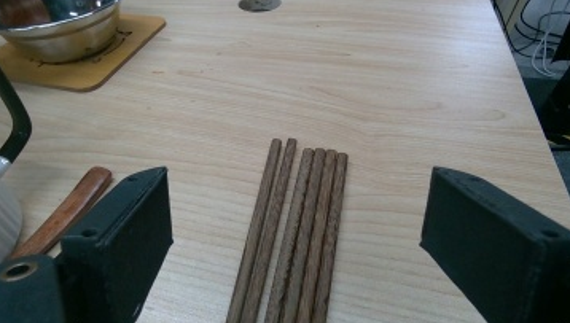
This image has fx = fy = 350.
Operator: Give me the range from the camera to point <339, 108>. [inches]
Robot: 10.2in
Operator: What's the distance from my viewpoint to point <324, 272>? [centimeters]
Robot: 16.5cm
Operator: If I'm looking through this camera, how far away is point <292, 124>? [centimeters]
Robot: 24.8cm
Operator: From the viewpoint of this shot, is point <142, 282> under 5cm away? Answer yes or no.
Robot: No
